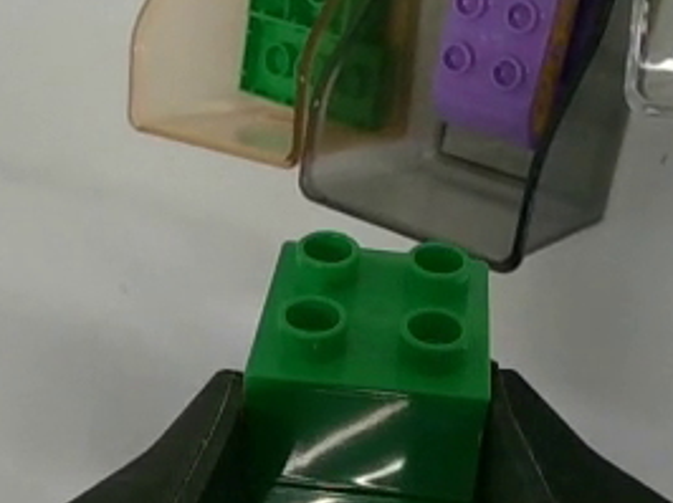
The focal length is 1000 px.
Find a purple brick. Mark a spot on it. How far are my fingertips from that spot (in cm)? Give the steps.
Where the fingertips would meet: pixel (366, 384), depth ≈ 14.9 cm
Purple brick: pixel (514, 11), depth ≈ 27.4 cm
Ahead = object depth - fingertip depth = 27.4 - 14.9 = 12.5 cm
Right of the fingertips ≈ 3.8 cm
Down from the fingertips ≈ -8.4 cm
Straight-line distance = sqrt(ahead^2 + right^2 + down^2) = sqrt(12.5^2 + 3.8^2 + (-8.4)^2) = 15.5 cm
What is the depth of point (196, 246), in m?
0.440
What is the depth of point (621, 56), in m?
0.299
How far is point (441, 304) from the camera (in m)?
0.145
